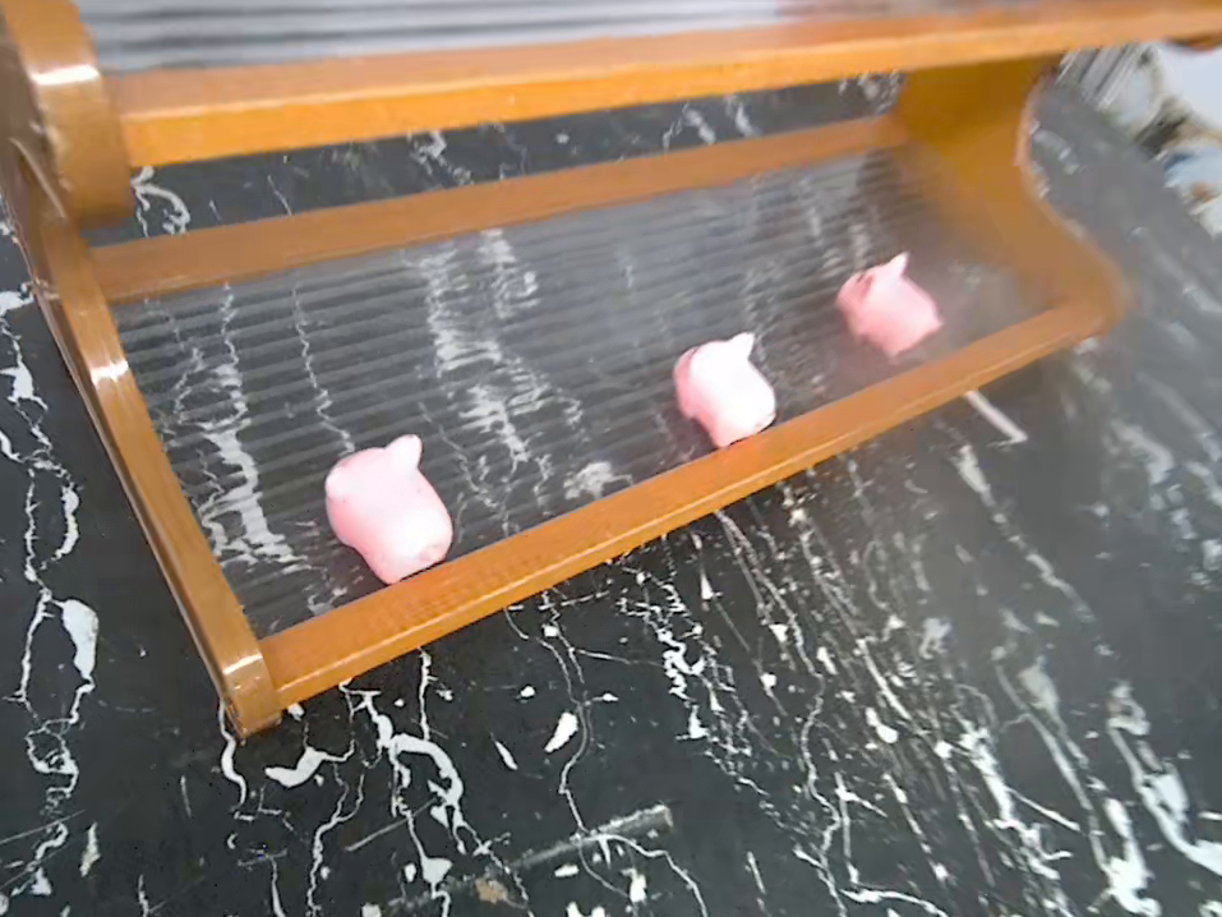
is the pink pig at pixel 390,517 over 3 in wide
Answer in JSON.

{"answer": false}

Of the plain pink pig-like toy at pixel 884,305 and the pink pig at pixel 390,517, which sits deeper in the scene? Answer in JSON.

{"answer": "plain pink pig-like toy"}

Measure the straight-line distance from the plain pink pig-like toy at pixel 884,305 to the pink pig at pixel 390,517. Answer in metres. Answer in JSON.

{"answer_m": 0.26}

